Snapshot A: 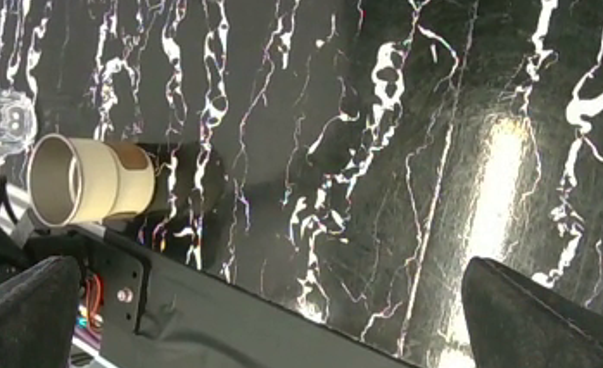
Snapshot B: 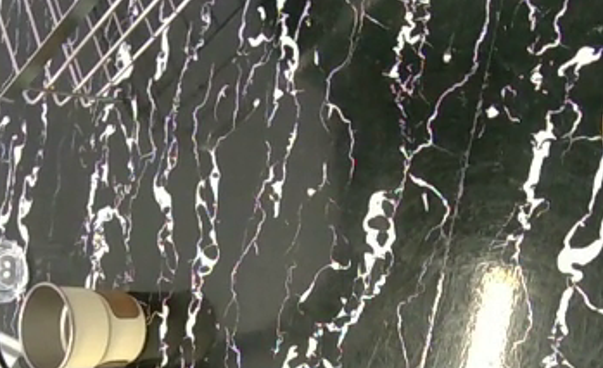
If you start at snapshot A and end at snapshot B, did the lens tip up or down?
up
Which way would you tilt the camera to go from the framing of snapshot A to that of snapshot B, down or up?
up
